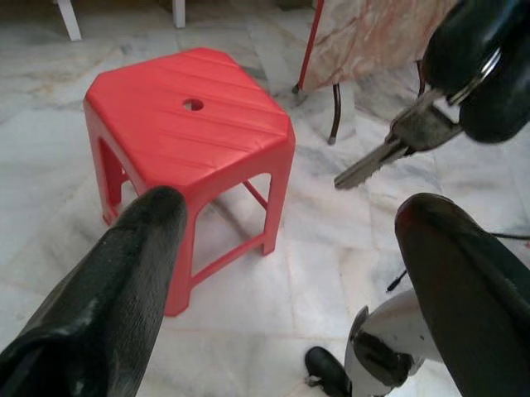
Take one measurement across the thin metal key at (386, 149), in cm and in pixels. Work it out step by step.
Real size ≈ 5.1 cm
Opposite edges: (335, 184), (442, 113)
Size in the image = √((442 − 335)² + (184 − 113)²) = 128 px
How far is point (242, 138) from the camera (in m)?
0.517
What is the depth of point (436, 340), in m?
0.080
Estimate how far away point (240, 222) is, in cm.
92.1
